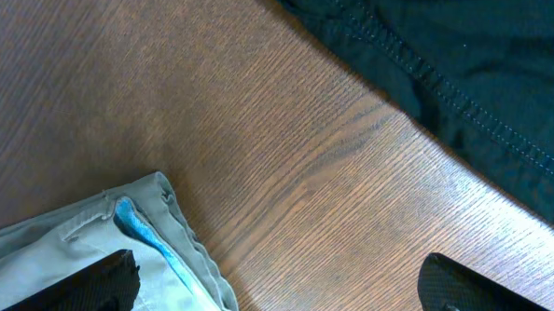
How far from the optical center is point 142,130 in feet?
0.681

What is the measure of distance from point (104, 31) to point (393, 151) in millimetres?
202

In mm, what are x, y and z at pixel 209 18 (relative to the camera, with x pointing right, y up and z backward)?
(-42, 86, -188)

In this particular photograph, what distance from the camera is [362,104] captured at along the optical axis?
0.185 m

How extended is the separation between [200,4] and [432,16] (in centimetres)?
13.7

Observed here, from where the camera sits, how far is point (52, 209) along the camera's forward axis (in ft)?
0.754

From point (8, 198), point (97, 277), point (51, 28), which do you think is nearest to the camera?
point (97, 277)

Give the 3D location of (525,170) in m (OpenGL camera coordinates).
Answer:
(0.147, -0.009, -0.177)

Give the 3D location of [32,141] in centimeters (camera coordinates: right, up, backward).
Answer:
(-18.0, 1.1, -22.2)

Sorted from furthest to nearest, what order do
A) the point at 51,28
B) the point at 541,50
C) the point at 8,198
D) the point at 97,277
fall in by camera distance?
the point at 8,198
the point at 51,28
the point at 541,50
the point at 97,277

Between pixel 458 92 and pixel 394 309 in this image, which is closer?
pixel 458 92

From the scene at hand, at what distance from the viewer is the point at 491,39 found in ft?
0.550

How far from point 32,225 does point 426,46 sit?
1.001 feet

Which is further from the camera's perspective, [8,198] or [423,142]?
[8,198]

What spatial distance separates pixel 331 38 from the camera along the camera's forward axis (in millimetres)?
178

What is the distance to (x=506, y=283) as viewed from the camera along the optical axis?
19.2 centimetres

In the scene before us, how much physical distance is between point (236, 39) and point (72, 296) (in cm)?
16.1

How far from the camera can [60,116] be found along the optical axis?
0.705ft

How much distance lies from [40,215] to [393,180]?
261 mm

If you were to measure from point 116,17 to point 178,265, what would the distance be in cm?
16.8

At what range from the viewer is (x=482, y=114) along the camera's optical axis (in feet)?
0.574

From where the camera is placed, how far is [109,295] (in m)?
0.079

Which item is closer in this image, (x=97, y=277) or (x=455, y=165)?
(x=97, y=277)
